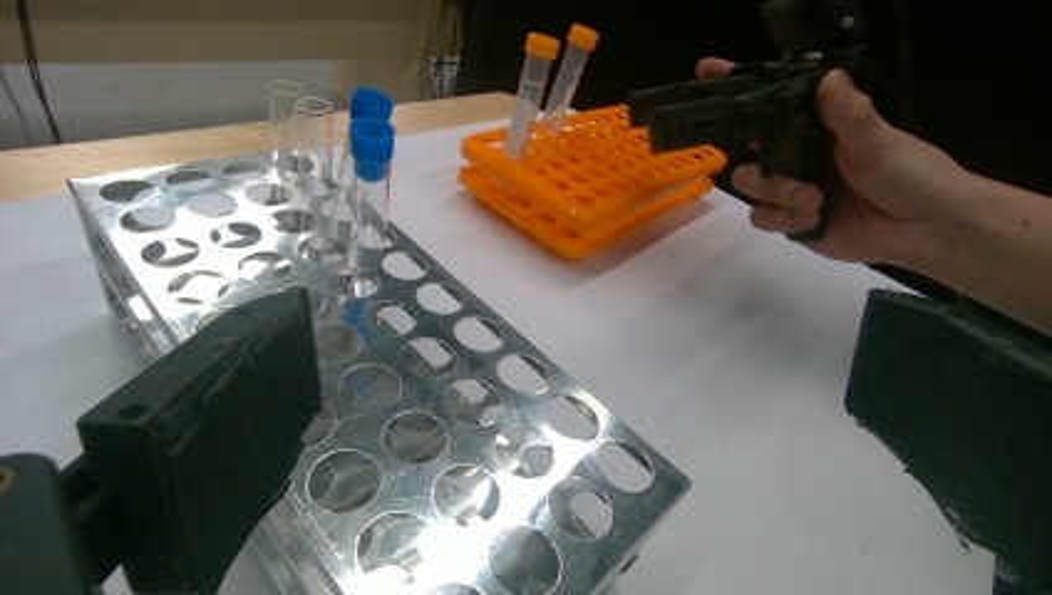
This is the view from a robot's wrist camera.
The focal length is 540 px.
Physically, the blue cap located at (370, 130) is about 2.1 centimetres in length.
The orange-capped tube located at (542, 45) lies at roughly 34.6 centimetres from the camera.
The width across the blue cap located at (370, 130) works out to 1.5 centimetres.
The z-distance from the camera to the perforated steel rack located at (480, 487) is 15.2 centimetres.
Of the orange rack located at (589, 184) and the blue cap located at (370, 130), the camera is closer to the blue cap.
